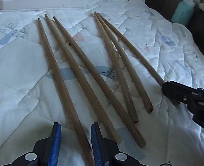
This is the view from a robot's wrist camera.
### depth of the spot at x=81, y=5
Measure in cm. Format: JSON
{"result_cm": 30.9}

### In this image, is the spot at x=110, y=160 over 3.8 cm away from the camera? Format: JSON
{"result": true}

### Give me the range from the camera to the teal bottle at x=183, y=11. Measure in cm. Format: JSON
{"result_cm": 46.5}

